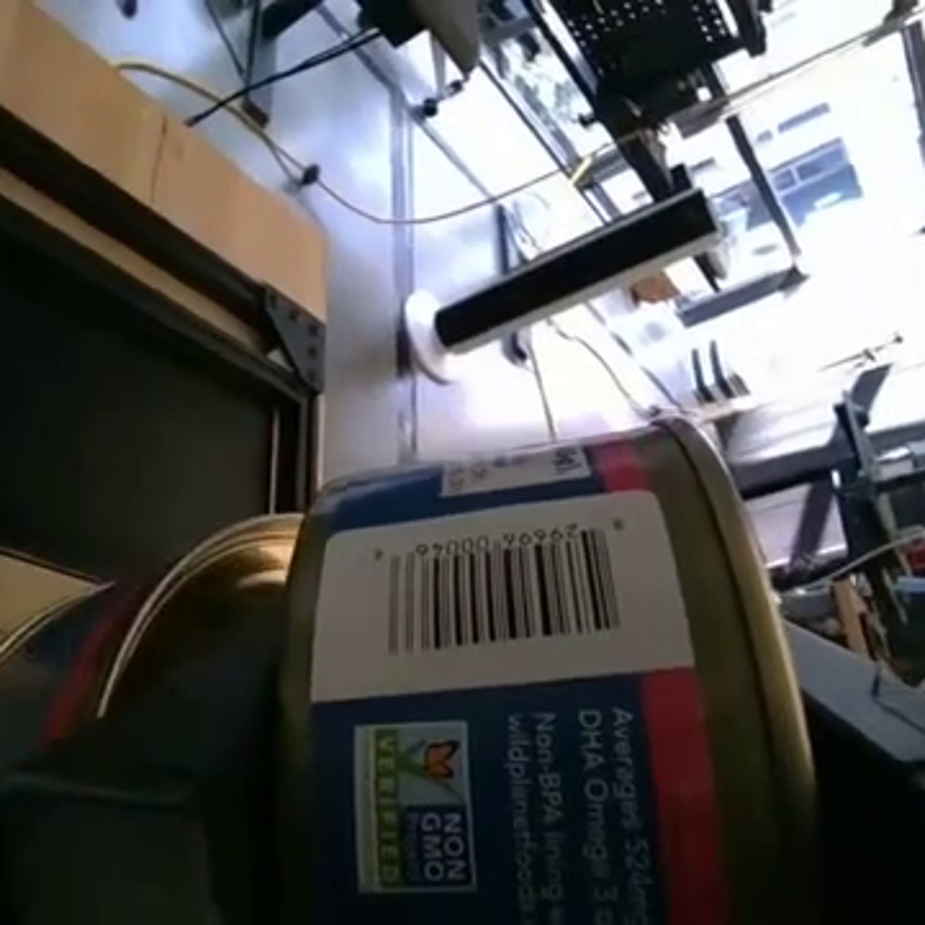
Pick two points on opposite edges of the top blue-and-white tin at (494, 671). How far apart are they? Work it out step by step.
Actual span ≈ 4.4 cm
Endpoints: (281, 671), (792, 671)
Apparent span = 792 − 281 = 511 px
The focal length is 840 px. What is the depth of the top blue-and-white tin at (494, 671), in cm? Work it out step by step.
Distance from the camera = focal length × actual span ÷ apparent span = 840 × 4.4 ÷ 511 = 7.2 cm
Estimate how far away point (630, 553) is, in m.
0.078
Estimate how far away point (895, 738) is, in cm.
6.3
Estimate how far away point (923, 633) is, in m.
3.090
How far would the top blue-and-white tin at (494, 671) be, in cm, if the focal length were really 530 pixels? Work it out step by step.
Distance from the camera = focal length × actual span ÷ apparent span = 530 × 4.4 ÷ 511 = 4.6 cm
